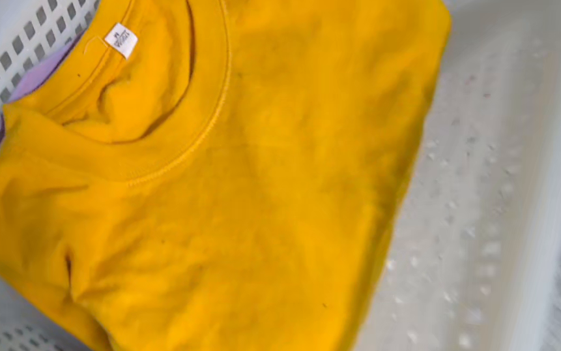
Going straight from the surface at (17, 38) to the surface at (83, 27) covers 0.055 m.
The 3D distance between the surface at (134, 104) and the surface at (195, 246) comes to 0.084 m.
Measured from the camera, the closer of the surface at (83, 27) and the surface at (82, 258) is the surface at (82, 258).
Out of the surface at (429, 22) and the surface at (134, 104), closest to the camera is the surface at (134, 104).
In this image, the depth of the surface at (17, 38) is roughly 0.196 m.
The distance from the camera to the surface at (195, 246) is 0.223 m.
